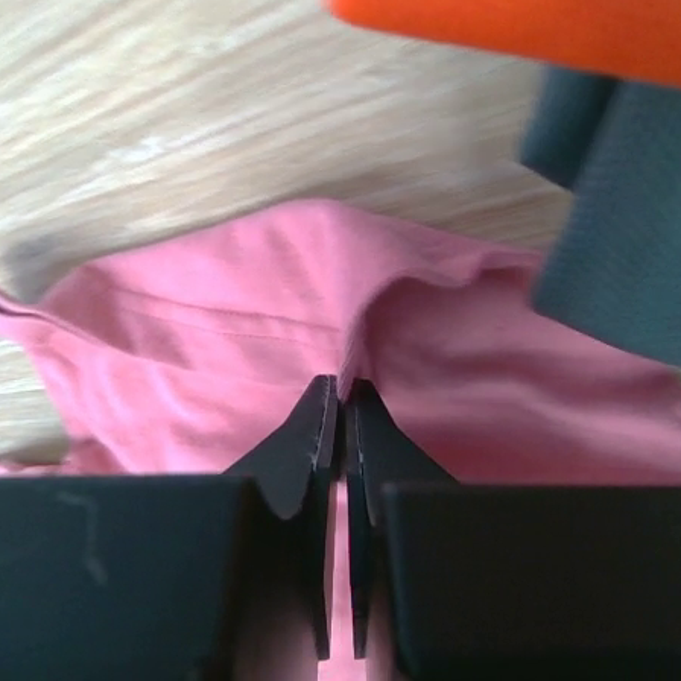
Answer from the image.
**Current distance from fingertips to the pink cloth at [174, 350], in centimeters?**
6.6

